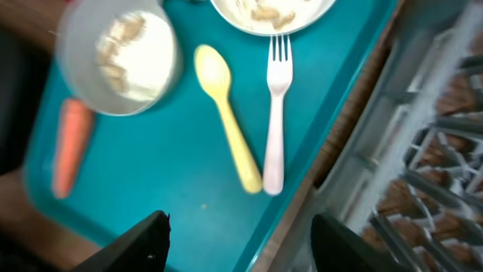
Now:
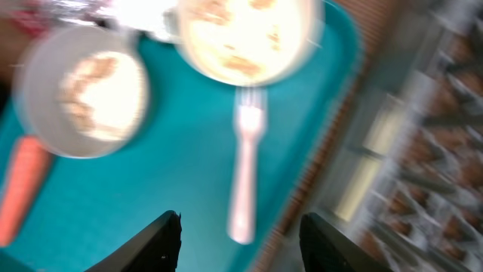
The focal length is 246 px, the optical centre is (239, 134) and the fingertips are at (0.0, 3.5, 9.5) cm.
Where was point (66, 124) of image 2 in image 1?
[104, 86]
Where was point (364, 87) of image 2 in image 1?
[398, 28]
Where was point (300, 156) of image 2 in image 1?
[331, 111]
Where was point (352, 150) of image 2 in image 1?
[388, 101]
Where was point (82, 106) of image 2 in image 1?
[118, 68]
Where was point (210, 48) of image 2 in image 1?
[237, 0]
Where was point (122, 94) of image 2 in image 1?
[153, 54]
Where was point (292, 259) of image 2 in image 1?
[322, 207]
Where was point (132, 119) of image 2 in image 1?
[163, 78]
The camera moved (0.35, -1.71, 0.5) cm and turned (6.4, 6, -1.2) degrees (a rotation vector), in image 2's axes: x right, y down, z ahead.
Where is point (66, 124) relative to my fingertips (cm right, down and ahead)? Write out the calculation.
In image 1: (104, 86)
Lens distortion: small, but the point shifts too little to triangulate reliably
Depth by eye ≈ 25.2 cm
Right of the camera ≈ -17.9 cm
Down from the camera ≈ -1.1 cm
Offset = (right, down, depth) − fingertips = (-17.9, -1.1, 25.2) − (0.0, 3.5, 9.5) = (-17.9, -4.6, 15.7) cm
Is that point where the fingertips would close? no
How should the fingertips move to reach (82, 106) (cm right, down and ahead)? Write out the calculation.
In image 1: (118, 68)
Lens distortion: small
Without the rotation = (118, 68) rotated by (-6.4, -6, 1.2) degrees = (89, 91)
Shift in y = 91 − 106 = -15 px
Pixels from centre = 91 − 134 = -43 px
Depth = (focal length × move down − pixels from centre × move ahead) / shift = (246 × (-1.71) − (-43) × 0.5) / (-15) = (-420.66 − (-21.5)) / (-15) = -399.16 / (-15) = 26.6 cm
Right of the camera ≈ -17.1 cm
Down from the camera ≈ -3.2 cm
Offset = (right, down, depth) − fingertips = (-17.1, -3.2, 26.6) − (0.0, 3.5, 9.5) = (-17.1, -6.7, 17.1) cm
Is that point where the fingertips would close? no
